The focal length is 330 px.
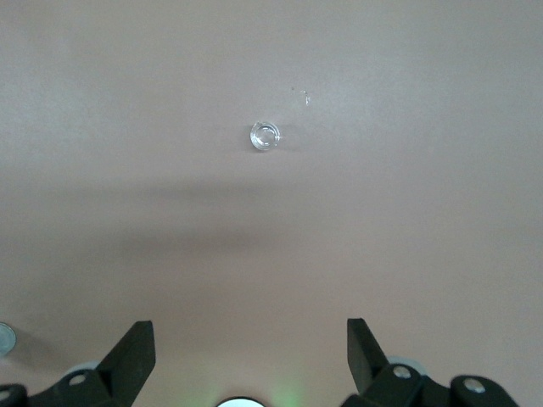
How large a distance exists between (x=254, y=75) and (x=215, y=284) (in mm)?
404

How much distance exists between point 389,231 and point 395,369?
558 millimetres

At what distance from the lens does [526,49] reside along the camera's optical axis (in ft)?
1.857

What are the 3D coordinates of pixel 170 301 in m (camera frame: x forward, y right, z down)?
(0.666, -0.210, 0.196)

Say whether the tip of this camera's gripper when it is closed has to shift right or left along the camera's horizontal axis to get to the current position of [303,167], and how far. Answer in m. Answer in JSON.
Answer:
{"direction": "right", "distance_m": 0.066}

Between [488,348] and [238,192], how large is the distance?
612mm

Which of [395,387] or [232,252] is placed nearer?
[395,387]

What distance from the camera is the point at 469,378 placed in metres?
0.098

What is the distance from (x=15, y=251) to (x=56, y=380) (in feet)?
0.970

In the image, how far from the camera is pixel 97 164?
61.2cm

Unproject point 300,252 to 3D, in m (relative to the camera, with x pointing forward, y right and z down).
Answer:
(0.642, 0.053, 0.092)

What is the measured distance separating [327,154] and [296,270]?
0.232 meters

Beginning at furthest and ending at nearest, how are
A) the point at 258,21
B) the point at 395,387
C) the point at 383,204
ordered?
1. the point at 383,204
2. the point at 258,21
3. the point at 395,387

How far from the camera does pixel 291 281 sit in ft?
2.149

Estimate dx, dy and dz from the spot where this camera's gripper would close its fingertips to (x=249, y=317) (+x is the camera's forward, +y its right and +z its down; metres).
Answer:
(0.508, -0.038, 0.171)

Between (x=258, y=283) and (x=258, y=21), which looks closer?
(x=258, y=21)

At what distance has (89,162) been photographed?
2.005ft

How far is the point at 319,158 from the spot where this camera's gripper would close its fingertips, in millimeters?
476

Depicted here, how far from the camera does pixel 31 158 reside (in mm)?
610

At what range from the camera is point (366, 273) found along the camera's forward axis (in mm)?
650

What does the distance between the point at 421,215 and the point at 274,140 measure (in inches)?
12.39

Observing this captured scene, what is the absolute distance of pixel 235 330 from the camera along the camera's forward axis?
2.223ft

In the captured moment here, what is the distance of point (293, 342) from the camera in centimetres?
68.2

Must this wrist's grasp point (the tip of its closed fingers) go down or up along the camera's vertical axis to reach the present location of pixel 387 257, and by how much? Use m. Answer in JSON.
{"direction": "down", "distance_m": 0.043}

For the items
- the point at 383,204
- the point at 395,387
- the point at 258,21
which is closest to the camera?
the point at 395,387

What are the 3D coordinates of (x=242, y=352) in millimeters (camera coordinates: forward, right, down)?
(688, -66, 310)
